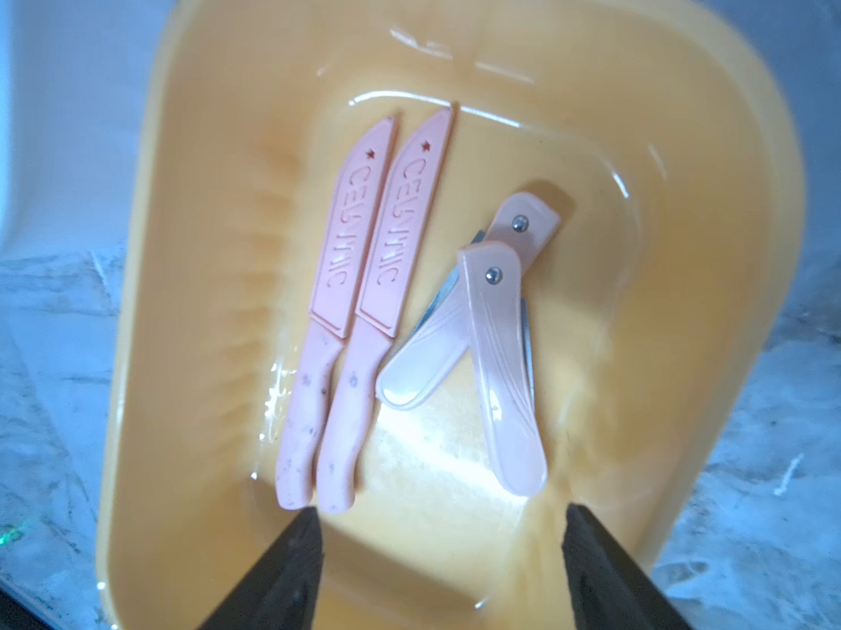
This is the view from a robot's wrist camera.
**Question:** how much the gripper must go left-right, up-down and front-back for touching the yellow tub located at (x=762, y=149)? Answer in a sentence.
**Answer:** To land the fingertips on the yellow tub located at (x=762, y=149), translate the gripper 2.5 inches right, 3.2 inches up and 0.8 inches forward.

